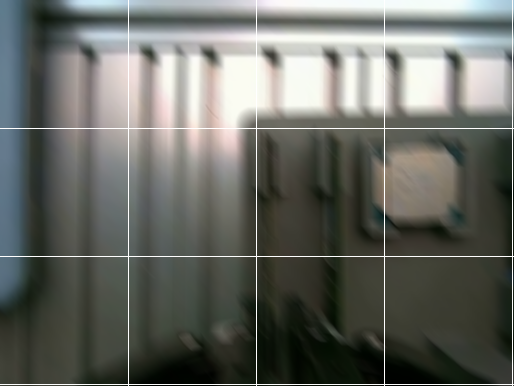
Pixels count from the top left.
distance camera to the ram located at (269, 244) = 0.191 m
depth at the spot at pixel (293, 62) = 0.214 m
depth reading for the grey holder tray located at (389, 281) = 0.204 m
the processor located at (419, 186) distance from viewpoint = 0.191 m
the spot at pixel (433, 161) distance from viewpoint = 0.191 m
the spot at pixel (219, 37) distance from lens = 0.214 m
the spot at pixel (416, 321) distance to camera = 0.204 m
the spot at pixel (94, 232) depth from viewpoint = 0.211 m
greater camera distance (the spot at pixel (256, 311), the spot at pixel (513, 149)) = the spot at pixel (513, 149)
